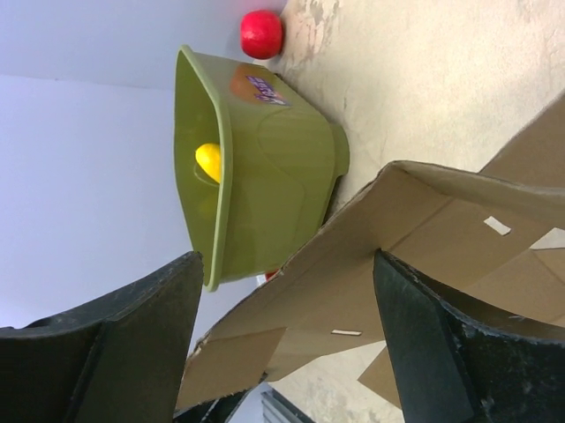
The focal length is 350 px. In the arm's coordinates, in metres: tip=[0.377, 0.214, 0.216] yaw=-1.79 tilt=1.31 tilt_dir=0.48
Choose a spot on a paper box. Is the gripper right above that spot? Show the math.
Paper box: pixel (465, 228)
Where the gripper would land: (564, 239)
Offset right in the picture: about 0.025 m (as if seen from straight overhead; perspective puts the point's pixel left of the landing spot)
Offset up in the picture: about 0.013 m
Picture right, in the arm's axes = (cos(yaw), sin(yaw)) = (cos(-1.79), sin(-1.79)) = (-0.217, -0.976)
Picture up, in the arm's axes = (-sin(yaw), cos(yaw)) = (0.976, -0.217)
Move = offset right * picture right + offset up * picture up = 0.025 * (-0.217, -0.976) + 0.013 * (0.976, -0.217) = (0.007, -0.027) m
Goal = tip + move = (0.377, 0.214) + (0.007, -0.027) = (0.384, 0.187) m
Distance to move = sqrt(0.007^2 + (-0.027)^2) = 0.028 m
Lined up (within 0.02 m)? 0.028 >= 0.02, so no
